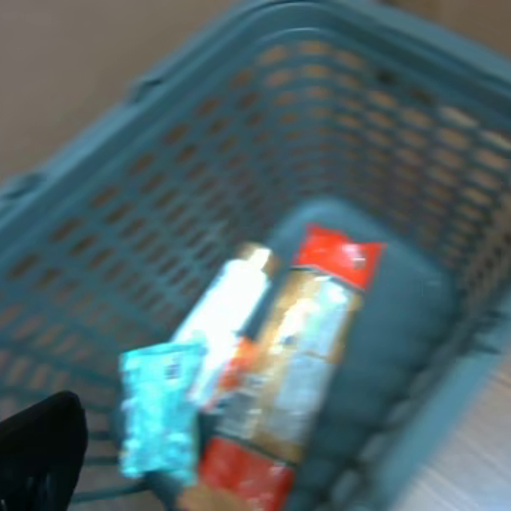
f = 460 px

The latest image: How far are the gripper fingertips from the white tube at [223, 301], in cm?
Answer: 40.4 centimetres.
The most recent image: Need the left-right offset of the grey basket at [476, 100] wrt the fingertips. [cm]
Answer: Right 10.6 centimetres.
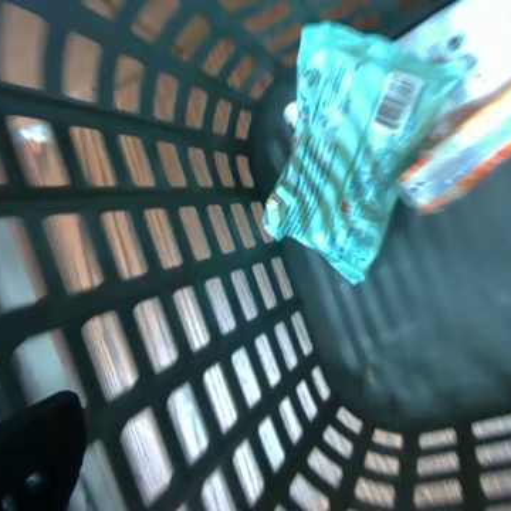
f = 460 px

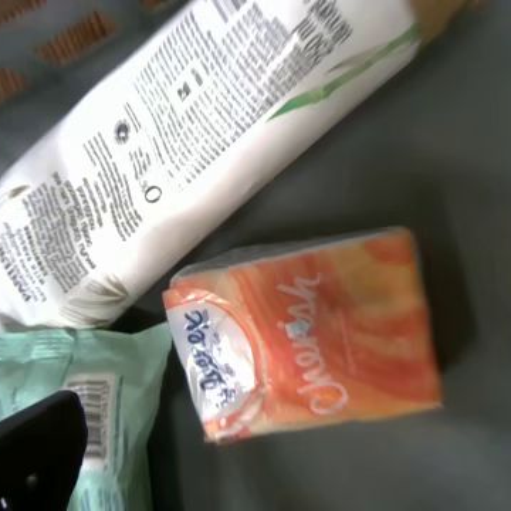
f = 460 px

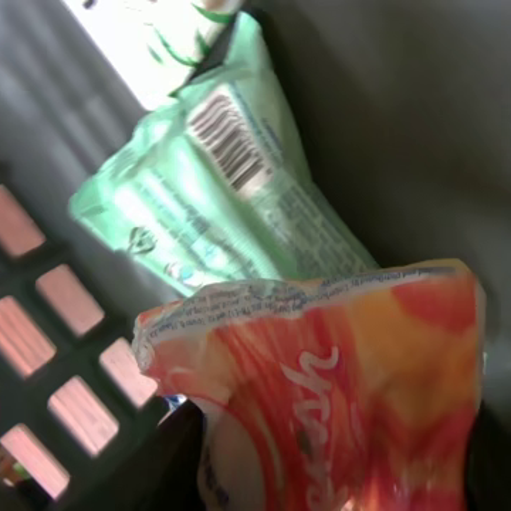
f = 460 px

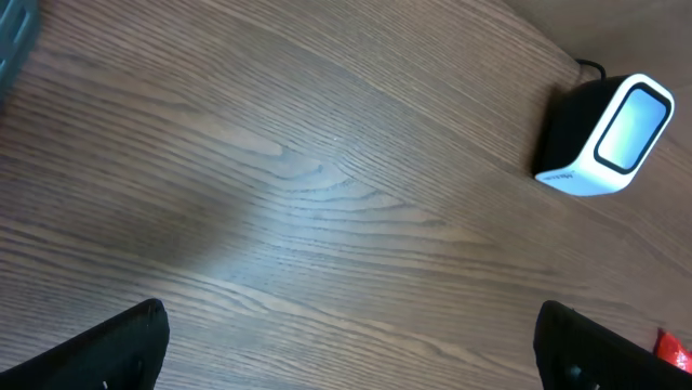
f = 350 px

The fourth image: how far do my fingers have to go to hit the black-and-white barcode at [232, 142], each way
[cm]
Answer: Left 2.4 centimetres / up 4.4 centimetres / forward 5.9 centimetres.
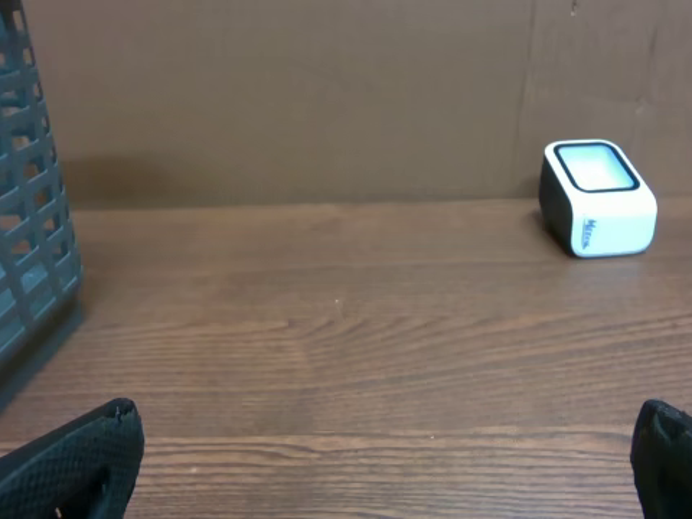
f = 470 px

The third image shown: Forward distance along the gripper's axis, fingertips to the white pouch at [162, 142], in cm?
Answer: 6.3 centimetres.
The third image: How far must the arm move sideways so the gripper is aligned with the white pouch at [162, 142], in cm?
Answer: Left 4.5 centimetres.
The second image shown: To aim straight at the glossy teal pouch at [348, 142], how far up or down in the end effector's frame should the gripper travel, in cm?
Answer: Up 2.1 centimetres.
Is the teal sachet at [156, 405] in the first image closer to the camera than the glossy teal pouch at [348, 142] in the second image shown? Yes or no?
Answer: No.
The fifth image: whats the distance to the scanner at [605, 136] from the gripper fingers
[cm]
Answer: 38.1 centimetres.
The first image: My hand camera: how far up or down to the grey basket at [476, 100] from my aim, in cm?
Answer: Up 3.0 centimetres.
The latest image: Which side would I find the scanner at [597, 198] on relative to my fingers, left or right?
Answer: Right.
